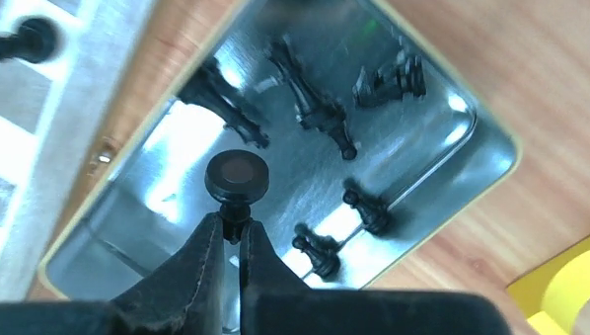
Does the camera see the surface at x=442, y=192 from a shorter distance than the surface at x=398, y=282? yes
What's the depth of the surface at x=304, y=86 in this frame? about 0.193 metres
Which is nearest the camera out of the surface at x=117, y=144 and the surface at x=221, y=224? the surface at x=221, y=224
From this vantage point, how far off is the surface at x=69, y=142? about 0.190 metres
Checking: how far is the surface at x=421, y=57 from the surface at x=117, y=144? about 0.154 metres
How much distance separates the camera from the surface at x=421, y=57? about 0.192 metres
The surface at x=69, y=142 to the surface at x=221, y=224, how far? about 0.104 metres
